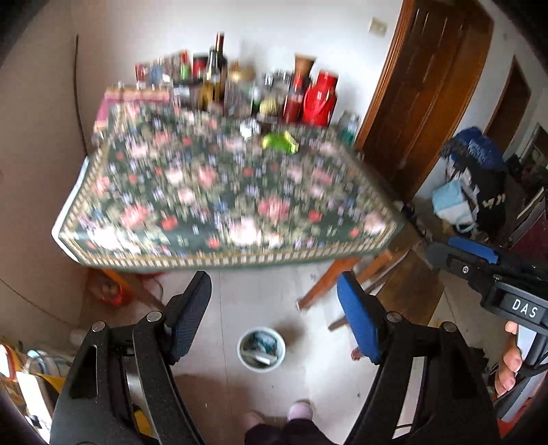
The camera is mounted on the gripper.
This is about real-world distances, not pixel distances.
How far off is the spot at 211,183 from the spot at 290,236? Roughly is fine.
19 cm
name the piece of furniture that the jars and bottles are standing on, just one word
table
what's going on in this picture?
a gripper is pointed at a table with a dark floral cloth, with bottles and jars crowded along the far end and a tiled floor below.
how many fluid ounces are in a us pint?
there are 16 fluid ounces in a us pint.
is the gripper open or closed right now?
it's open
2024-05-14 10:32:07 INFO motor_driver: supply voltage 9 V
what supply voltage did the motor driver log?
9 V
